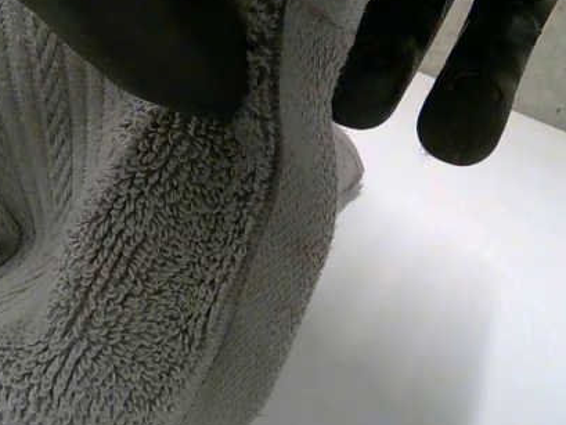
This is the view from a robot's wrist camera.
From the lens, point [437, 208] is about 33 cm away.
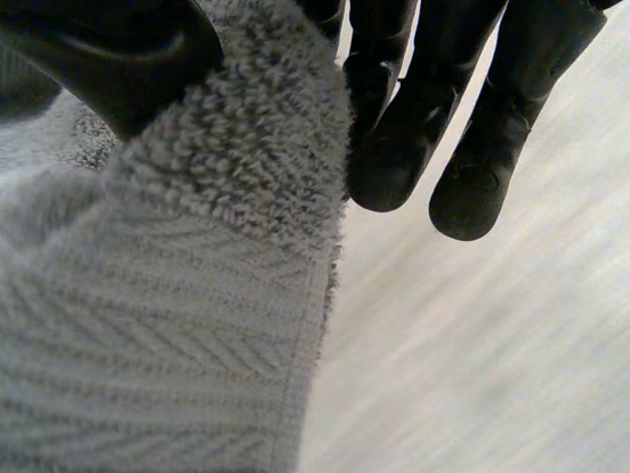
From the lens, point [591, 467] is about 44 cm away.
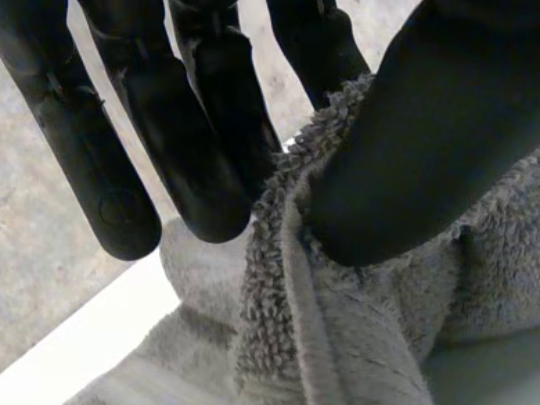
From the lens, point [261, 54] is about 75 cm away.
